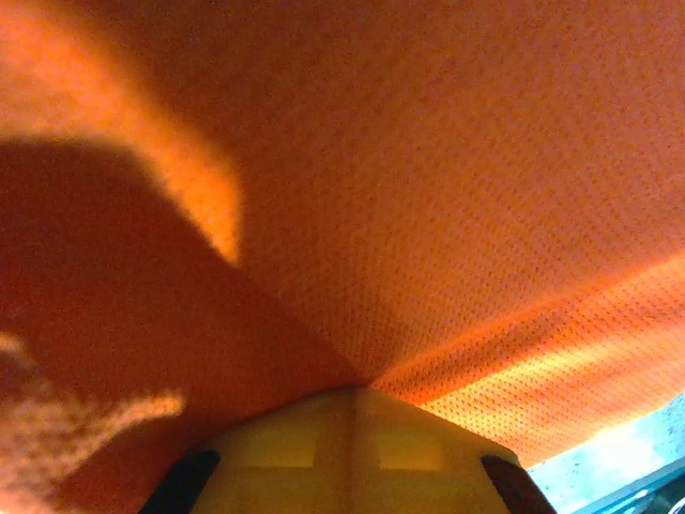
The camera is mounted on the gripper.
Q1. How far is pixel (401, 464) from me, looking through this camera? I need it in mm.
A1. 62

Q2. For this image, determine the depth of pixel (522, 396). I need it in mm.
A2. 107

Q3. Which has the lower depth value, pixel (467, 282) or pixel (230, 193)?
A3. pixel (230, 193)

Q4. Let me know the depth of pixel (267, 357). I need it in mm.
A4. 80

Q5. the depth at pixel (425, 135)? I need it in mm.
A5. 71

